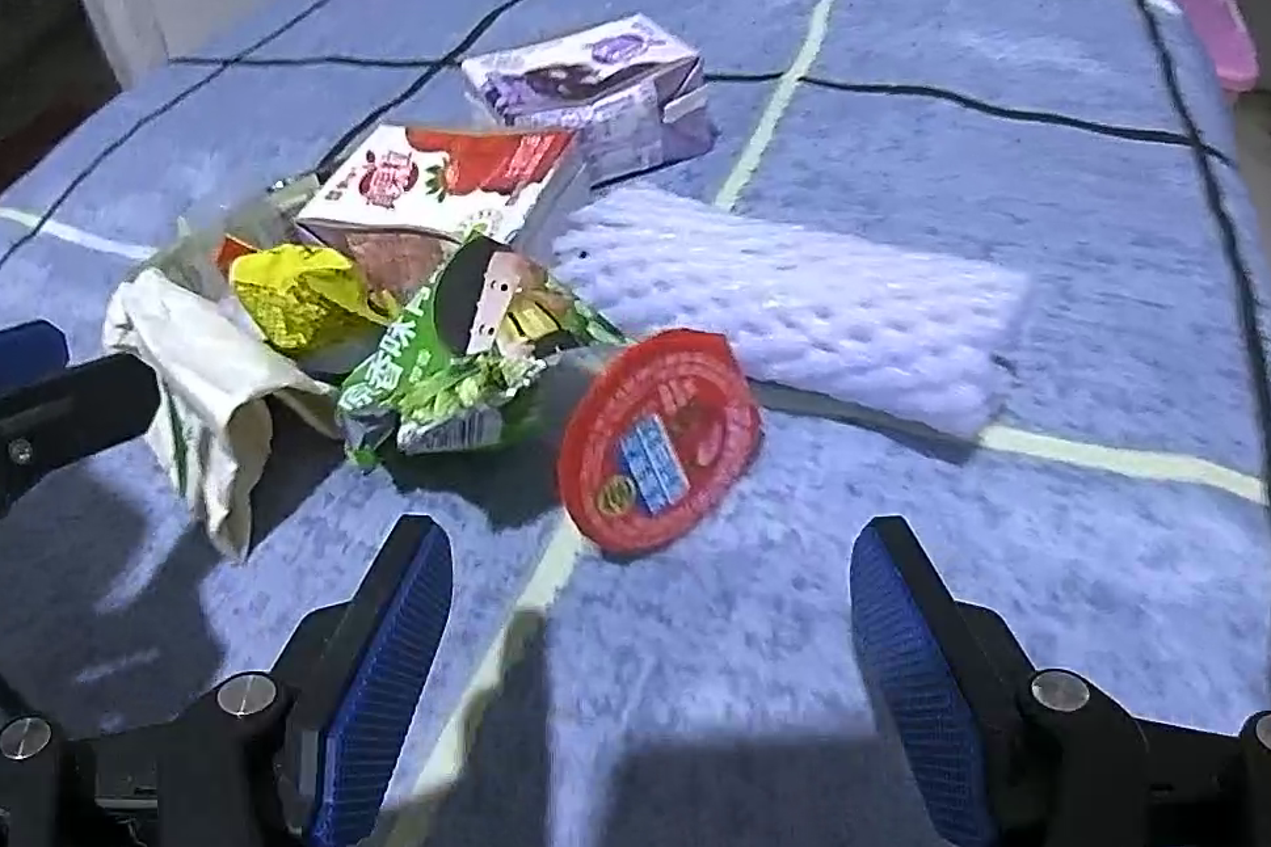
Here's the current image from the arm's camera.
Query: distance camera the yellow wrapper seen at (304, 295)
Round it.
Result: It's about 0.18 m away.
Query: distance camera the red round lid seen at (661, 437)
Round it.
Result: It's about 0.16 m away.
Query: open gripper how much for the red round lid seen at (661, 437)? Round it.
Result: Best guess: 0.05 m.
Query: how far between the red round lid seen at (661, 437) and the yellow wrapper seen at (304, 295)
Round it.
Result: Looks like 0.10 m.
